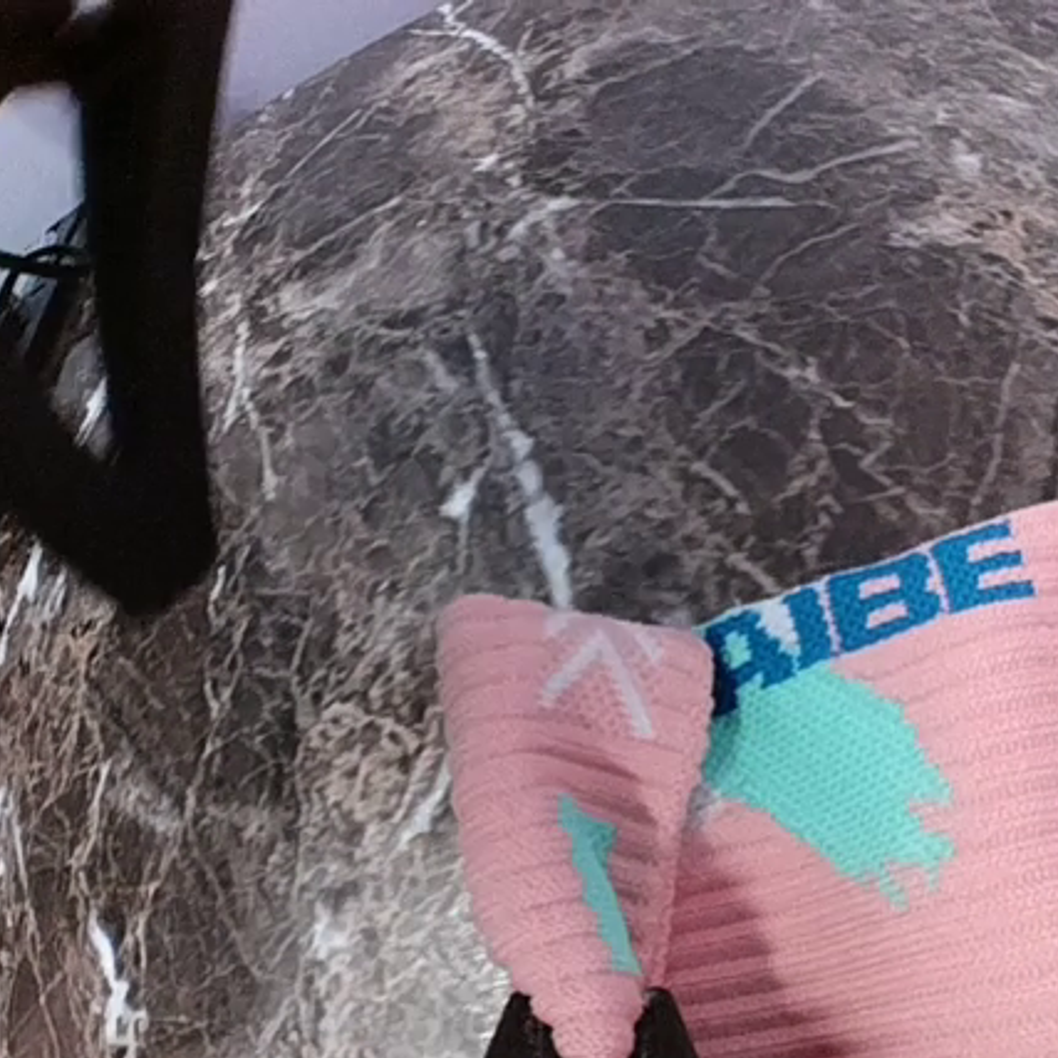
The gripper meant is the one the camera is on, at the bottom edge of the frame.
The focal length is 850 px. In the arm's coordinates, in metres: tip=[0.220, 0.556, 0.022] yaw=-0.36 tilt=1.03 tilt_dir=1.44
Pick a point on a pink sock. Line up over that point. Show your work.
Pink sock: pixel (1012, 890)
Going straight down, the gripper lands at: (617, 1029)
Offset right in the image ≈ 0.051 m
Offset up in the image ≈ 0.010 m
Image right, in the arm's axes = (cos(yaw), sin(yaw)) = (cos(-0.36), sin(-0.36)) = (0.936, -0.352)
Image up, in the arm's axes = (-sin(yaw), cos(yaw)) = (0.352, 0.936)
Move = offset right · image right + offset up · image up = 0.051 · (0.936, -0.352) + 0.010 · (0.352, 0.936) = (0.051, -0.009) m
Goal = tip + move = (0.220, 0.556) + (0.051, -0.009) = (0.271, 0.547) m
Distance to move = √(0.051² + (-0.009)²) = 0.052 m
Lined up before the move (within 0.02 m)? 0.052 ≥ 0.02, so no
